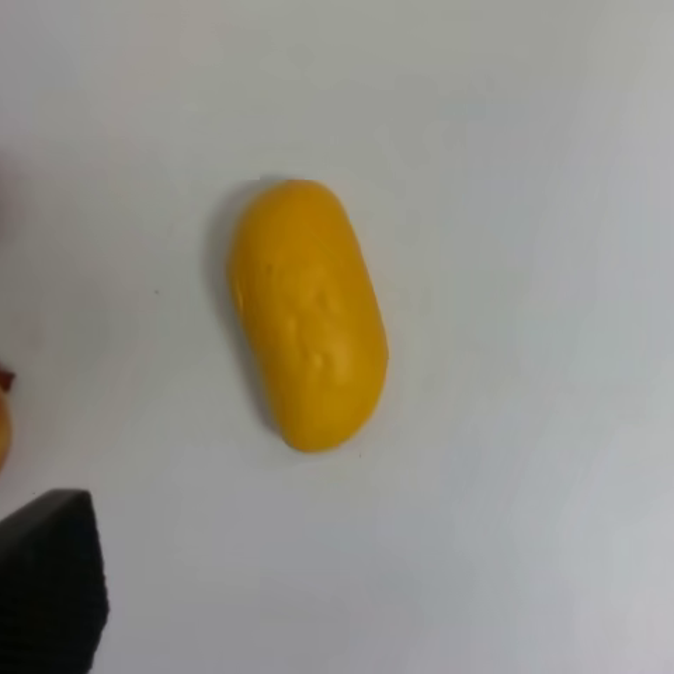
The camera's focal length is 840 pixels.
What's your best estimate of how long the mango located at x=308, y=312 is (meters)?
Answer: 0.114 meters.
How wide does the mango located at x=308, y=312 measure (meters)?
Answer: 0.058 meters.
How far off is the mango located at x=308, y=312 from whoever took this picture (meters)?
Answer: 0.352 meters.
